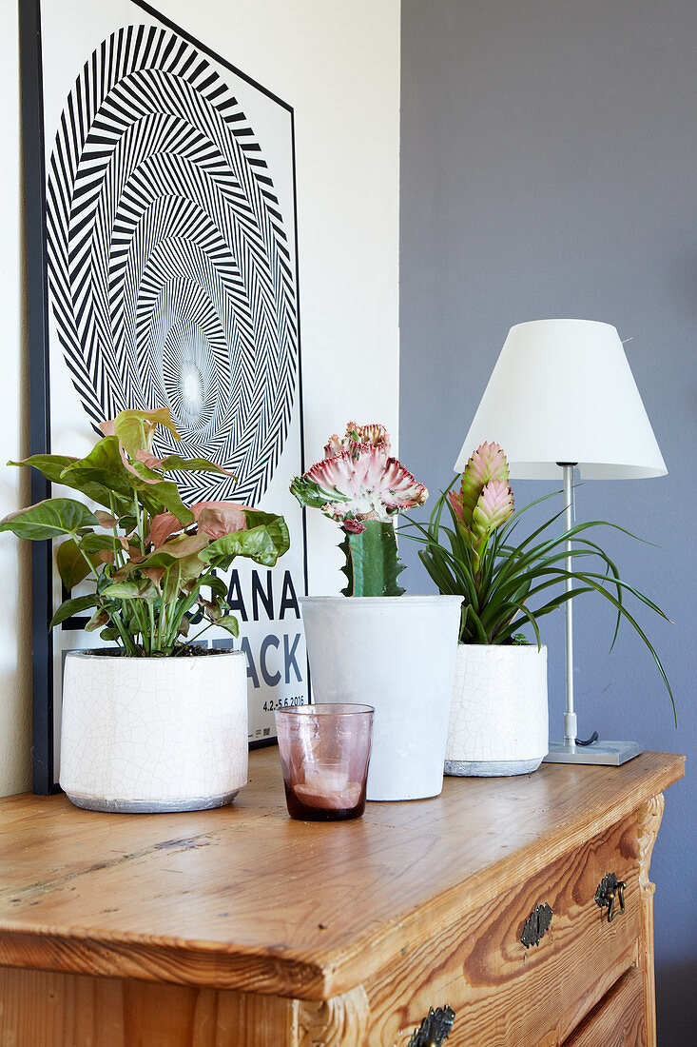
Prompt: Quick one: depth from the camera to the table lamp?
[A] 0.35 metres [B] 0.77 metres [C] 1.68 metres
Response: [C] 1.68 metres

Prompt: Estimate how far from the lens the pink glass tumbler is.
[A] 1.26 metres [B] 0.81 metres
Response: [A] 1.26 metres

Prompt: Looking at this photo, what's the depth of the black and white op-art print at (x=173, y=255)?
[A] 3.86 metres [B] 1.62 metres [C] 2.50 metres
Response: [B] 1.62 metres

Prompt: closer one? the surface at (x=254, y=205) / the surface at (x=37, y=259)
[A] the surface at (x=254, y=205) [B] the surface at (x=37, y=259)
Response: [B] the surface at (x=37, y=259)

